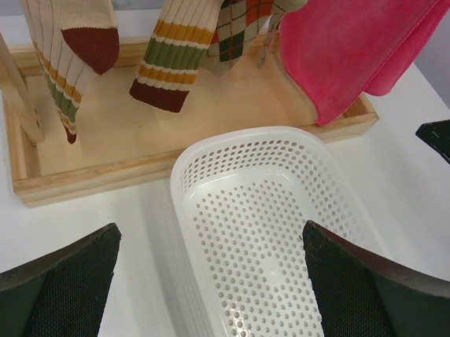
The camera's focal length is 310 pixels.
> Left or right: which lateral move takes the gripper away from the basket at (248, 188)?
Left
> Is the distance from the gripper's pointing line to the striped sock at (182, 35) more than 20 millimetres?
Yes
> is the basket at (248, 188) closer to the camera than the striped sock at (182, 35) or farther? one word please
Farther
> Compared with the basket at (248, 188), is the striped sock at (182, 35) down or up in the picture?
Up
